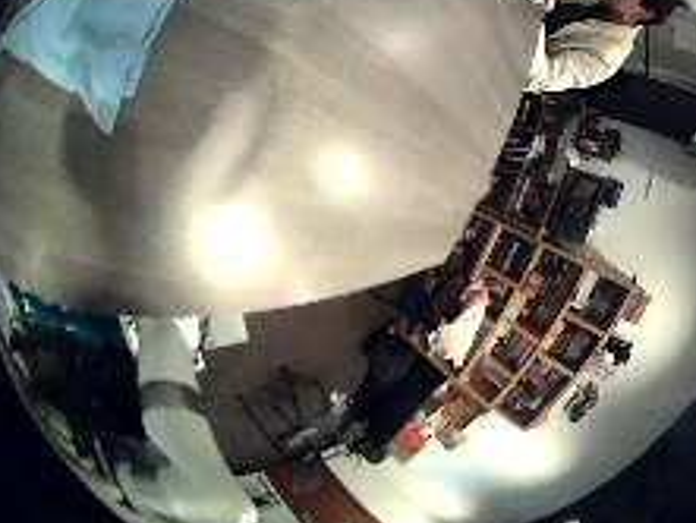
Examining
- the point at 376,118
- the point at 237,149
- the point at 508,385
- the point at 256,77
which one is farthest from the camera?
the point at 508,385

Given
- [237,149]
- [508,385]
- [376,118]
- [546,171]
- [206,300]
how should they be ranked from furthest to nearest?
[508,385], [546,171], [206,300], [376,118], [237,149]

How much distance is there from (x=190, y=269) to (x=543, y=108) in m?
2.433

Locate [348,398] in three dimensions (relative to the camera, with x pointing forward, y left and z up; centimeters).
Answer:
(274.0, 5.1, -161.8)

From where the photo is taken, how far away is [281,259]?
30.6 cm

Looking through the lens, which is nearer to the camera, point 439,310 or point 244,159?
point 244,159

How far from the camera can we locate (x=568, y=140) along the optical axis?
47.70 inches

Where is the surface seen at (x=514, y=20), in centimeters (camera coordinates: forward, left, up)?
(23.5, -34.1, 48.3)

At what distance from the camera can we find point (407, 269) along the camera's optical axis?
47.8 centimetres

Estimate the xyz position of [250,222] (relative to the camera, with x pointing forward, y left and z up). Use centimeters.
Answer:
(25.6, 10.8, 3.8)

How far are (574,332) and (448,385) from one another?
1.240 metres

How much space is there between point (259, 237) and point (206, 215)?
65 millimetres

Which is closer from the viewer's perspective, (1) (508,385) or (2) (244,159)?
(2) (244,159)

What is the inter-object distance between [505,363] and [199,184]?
7.540 feet

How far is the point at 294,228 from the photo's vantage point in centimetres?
28.9

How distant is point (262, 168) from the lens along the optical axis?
8.93 inches

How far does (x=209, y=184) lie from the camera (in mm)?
210

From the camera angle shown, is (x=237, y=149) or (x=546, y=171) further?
(x=546, y=171)

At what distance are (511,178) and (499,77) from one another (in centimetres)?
180.0

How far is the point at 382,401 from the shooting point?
2481 mm

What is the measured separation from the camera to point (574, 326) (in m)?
1.312

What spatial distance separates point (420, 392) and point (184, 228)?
2.507 m

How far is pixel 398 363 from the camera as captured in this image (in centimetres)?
196.5
